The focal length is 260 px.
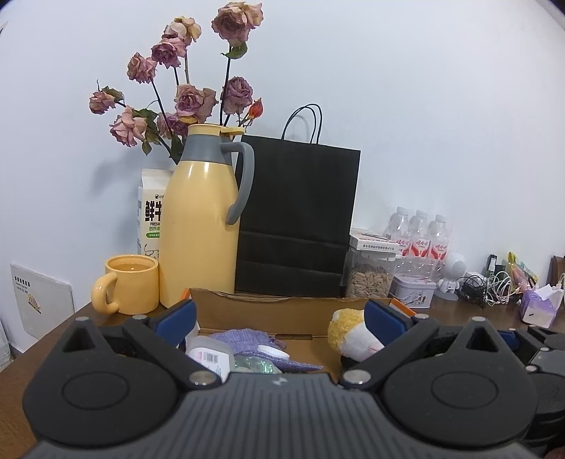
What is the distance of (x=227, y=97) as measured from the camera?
42.3 centimetres

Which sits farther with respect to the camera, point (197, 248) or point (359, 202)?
point (359, 202)

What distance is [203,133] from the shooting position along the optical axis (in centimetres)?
38.4

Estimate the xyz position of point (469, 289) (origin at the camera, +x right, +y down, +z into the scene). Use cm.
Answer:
(55.2, 15.7, 61.8)

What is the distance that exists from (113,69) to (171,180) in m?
0.55

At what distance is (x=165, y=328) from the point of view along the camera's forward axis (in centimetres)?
10.5

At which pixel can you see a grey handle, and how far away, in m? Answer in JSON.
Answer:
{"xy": [248, 171], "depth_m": 0.373}

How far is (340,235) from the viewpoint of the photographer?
53.5 centimetres

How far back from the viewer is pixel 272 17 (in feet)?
1.79

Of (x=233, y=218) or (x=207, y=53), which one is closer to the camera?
(x=233, y=218)

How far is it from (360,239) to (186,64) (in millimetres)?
499

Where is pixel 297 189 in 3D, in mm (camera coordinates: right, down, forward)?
(34, -95, 530)

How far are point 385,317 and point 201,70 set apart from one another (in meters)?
0.71

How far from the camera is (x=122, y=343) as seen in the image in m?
0.08

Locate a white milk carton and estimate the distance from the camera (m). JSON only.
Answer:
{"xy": [149, 212], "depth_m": 0.458}

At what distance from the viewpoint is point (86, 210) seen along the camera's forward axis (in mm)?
629

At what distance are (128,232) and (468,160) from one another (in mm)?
1007

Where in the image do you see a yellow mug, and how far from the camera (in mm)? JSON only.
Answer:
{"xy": [132, 282], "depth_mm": 356}

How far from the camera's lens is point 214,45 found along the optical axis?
0.56 metres

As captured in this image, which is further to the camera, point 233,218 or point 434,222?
point 434,222
